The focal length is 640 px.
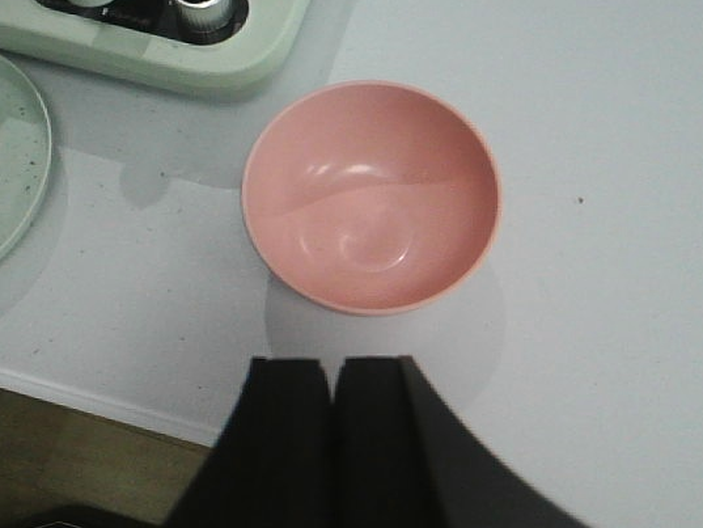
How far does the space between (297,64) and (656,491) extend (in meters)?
0.327

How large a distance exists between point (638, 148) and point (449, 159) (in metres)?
0.132

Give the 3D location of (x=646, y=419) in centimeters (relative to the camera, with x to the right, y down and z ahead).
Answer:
(15.7, 8.3, 35.9)

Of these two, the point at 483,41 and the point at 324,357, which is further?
the point at 483,41

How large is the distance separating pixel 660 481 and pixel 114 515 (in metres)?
0.946

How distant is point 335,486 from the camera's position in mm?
83

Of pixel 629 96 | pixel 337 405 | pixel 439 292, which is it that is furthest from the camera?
pixel 629 96

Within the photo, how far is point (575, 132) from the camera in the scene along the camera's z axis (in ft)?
1.374

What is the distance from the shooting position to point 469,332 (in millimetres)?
373

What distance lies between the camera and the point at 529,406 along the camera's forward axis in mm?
360

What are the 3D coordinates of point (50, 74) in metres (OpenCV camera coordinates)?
(-0.200, -0.126, 0.417)

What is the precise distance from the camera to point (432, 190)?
0.386 meters

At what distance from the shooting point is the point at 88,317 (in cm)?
36.4

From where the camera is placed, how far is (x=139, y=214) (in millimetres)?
388

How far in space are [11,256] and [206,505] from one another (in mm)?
351

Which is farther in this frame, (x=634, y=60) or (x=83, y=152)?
(x=634, y=60)

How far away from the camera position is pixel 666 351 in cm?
37.2

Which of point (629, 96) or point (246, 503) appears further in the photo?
point (629, 96)

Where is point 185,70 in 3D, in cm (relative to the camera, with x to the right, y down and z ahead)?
(-9.4, -10.9, 35.6)

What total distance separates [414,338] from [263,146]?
138mm

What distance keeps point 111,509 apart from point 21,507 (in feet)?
0.496

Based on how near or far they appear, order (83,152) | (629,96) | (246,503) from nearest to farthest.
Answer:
(246,503)
(83,152)
(629,96)

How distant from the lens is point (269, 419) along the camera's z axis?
0.298ft
